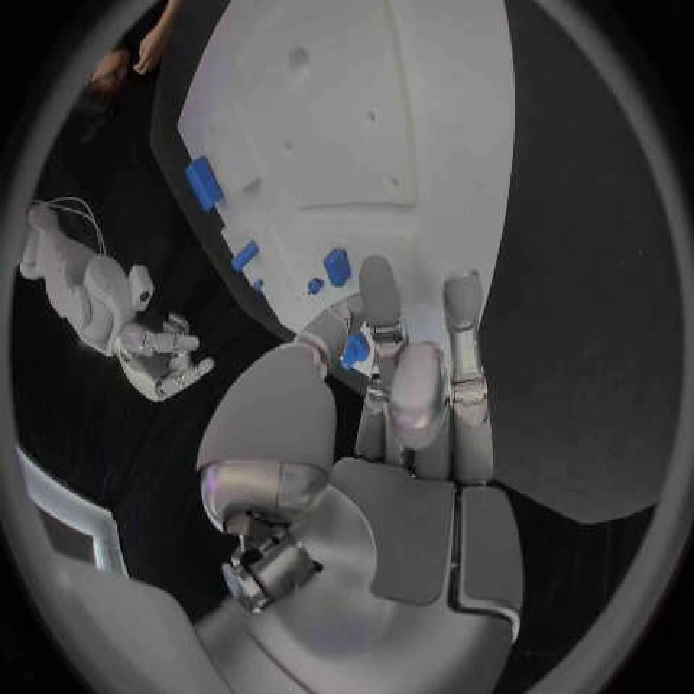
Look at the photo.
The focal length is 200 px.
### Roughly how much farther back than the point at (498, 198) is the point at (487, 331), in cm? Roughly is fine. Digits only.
6

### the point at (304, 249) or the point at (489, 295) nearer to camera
point at (489, 295)

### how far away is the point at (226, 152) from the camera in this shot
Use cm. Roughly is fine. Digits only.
13

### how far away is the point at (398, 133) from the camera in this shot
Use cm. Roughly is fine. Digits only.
7

